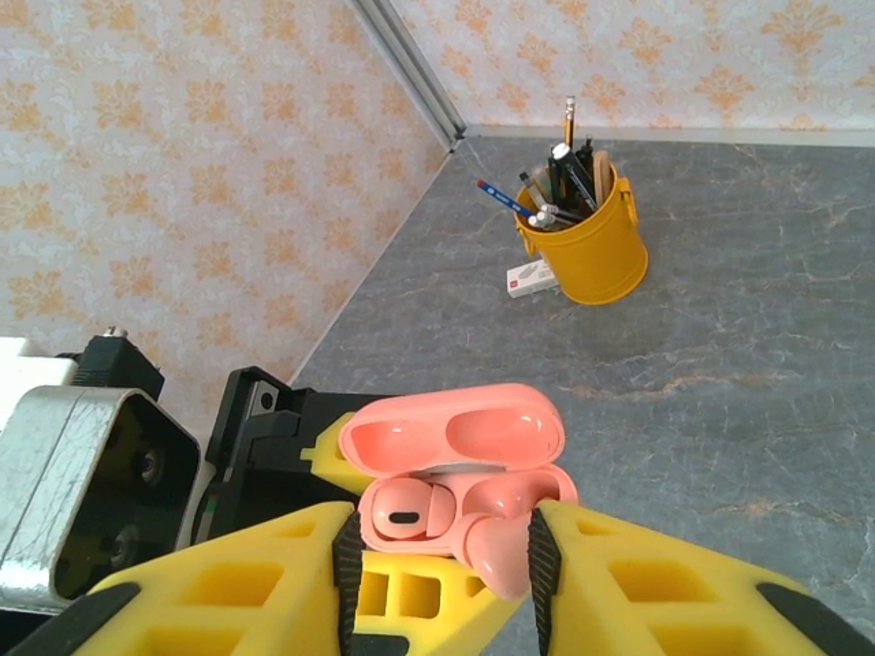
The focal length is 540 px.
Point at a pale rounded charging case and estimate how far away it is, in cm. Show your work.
Position in the image: (487, 443)
Edges: (447, 391), (471, 565)
Size in the image = sqrt((471 - 447)**2 + (565 - 391)**2) = 176 px
Physical size ~ 4.3 cm
Distance = focal length * physical size / size in the image = 540 * 4.3 / 176 = 13.2 cm
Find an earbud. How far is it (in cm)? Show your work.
Position in the image: (412, 509)
Edges: (372, 509), (454, 509)
Size in the image = 454 - 372 = 82 px
Physical size ~ 2.2 cm
Distance = focal length * physical size / size in the image = 540 * 2.2 / 82 = 14.5 cm
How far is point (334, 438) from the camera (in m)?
0.160
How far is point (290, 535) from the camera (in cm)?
7.7
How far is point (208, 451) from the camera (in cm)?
17.3
